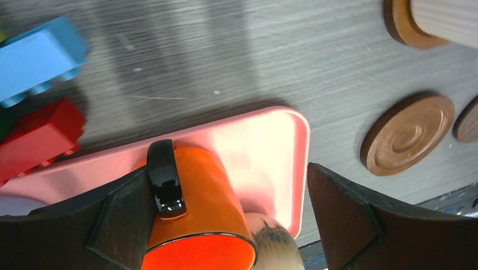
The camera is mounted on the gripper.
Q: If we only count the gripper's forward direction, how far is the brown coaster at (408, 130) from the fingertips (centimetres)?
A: Along the gripper's pointing direction, the brown coaster at (408, 130) lies ahead of the fingertips by 9.4 centimetres.
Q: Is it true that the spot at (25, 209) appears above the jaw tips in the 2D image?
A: No.
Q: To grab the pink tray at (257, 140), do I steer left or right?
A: In the photo, the pink tray at (257, 140) is found to the right of the gripper.
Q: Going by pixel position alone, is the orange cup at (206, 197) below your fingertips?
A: Yes.
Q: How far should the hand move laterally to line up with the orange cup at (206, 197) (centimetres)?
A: The lateral offset of the orange cup at (206, 197) from the gripper fingertips is 1.7 centimetres to the left.
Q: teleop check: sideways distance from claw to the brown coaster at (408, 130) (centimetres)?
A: The side offset from the fingertips to the brown coaster at (408, 130) works out to 19.0 centimetres to the right.
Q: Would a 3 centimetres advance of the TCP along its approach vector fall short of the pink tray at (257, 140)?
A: yes
